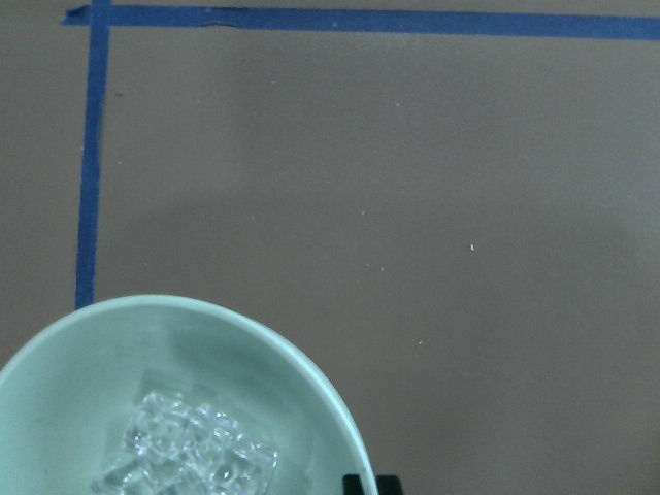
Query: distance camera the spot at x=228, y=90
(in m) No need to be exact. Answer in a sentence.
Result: The range from the camera to the spot at x=228, y=90 is 0.22 m.
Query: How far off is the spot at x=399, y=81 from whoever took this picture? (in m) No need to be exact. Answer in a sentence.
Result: The distance between the lens and the spot at x=399, y=81 is 0.22 m.
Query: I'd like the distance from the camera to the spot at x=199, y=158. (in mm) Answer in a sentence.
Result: The spot at x=199, y=158 appears at a camera distance of 227 mm.
